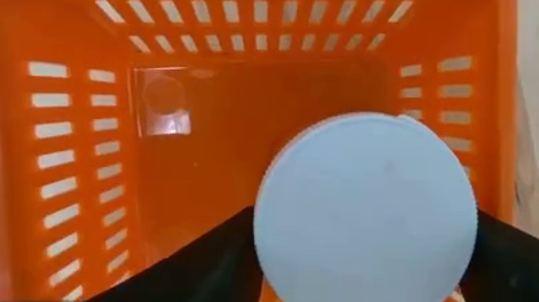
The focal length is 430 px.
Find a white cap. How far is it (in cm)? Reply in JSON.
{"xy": [365, 207], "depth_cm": 7.5}
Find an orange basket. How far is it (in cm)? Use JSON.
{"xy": [157, 66], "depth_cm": 13.8}
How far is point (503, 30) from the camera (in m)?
0.095
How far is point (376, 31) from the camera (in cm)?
12.1
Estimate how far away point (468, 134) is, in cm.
10.8
